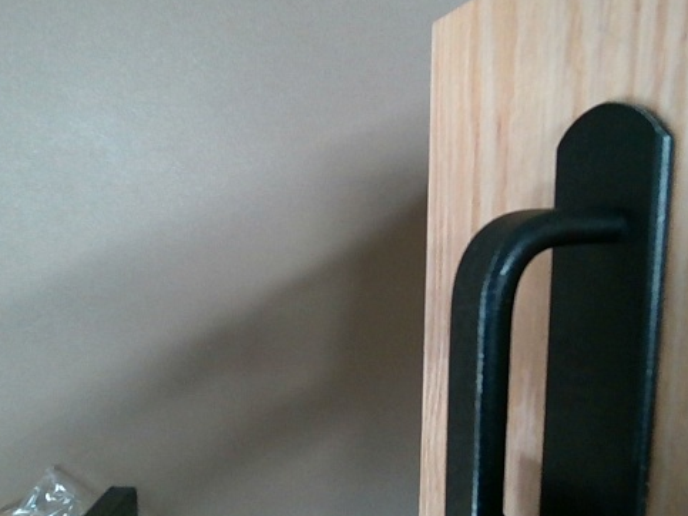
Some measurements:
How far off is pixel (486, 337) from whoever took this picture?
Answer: 0.098 metres
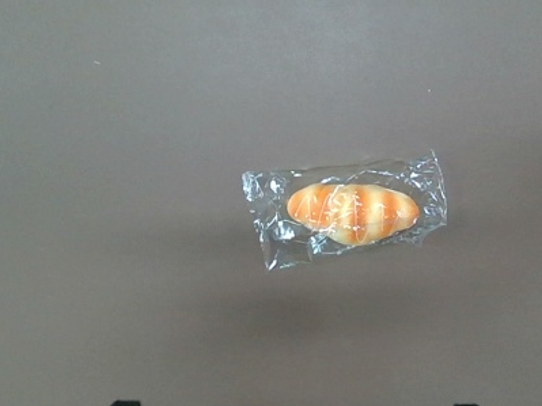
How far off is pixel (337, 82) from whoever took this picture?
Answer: 0.513 metres
